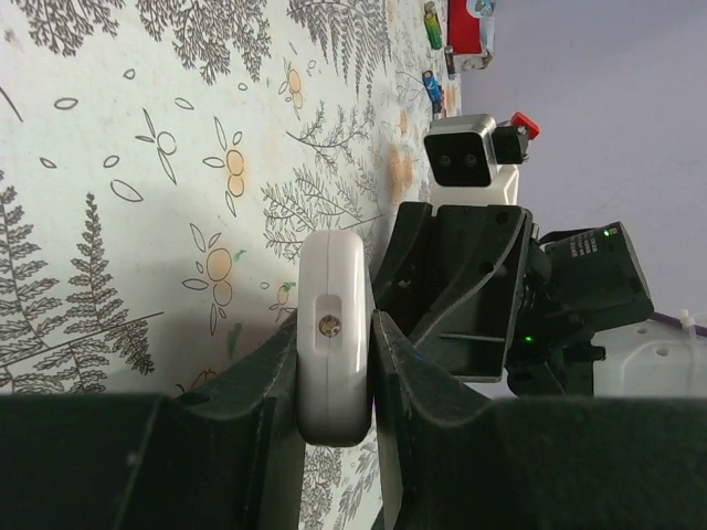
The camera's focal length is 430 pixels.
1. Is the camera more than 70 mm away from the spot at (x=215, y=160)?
yes
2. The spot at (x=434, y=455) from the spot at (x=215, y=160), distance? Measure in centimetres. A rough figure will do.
It comes to 12 cm.
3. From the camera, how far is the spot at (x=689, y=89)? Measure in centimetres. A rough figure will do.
Approximately 58 cm.
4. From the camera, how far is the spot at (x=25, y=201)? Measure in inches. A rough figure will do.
Depth: 3 in.
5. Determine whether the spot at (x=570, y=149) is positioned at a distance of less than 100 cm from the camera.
yes
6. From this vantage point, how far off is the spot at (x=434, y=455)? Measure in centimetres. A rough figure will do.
About 5 cm from the camera.
